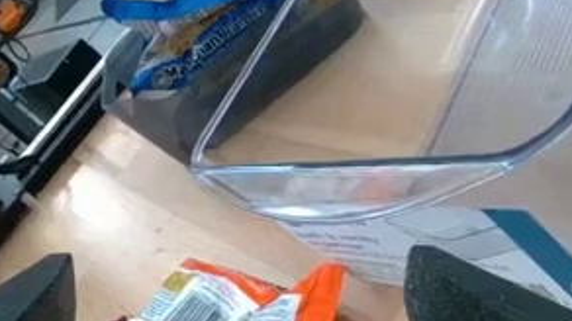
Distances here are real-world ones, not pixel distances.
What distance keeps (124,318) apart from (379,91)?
211 mm

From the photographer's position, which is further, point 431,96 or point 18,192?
point 18,192

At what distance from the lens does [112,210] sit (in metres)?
0.533

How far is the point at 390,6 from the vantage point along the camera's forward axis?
0.456 meters

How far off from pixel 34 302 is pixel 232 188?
14.8cm

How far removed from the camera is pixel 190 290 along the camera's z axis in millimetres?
328

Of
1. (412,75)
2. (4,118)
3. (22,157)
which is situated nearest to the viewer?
(412,75)

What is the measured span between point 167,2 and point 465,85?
0.689 ft

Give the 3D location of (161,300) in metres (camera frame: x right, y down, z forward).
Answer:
(-0.067, 0.075, 0.332)

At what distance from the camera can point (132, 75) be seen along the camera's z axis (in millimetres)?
508

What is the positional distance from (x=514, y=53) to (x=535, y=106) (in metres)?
0.046

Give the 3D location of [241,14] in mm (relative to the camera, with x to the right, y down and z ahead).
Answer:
(-34, -107, 466)

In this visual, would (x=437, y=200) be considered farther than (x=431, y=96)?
No

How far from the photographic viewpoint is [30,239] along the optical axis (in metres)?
0.634

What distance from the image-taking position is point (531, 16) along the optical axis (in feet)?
1.167

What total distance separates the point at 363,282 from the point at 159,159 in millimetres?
286

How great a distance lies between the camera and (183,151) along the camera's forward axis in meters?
0.485

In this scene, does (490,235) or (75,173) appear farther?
(75,173)

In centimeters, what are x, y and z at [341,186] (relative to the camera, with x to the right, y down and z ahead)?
(1.5, 0.8, 19.1)

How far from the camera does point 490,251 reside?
207 millimetres

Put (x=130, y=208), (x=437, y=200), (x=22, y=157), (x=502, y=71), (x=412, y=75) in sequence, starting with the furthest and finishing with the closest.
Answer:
(x=22, y=157), (x=130, y=208), (x=412, y=75), (x=502, y=71), (x=437, y=200)

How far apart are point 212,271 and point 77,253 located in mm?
242

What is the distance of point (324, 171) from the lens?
18.9 centimetres
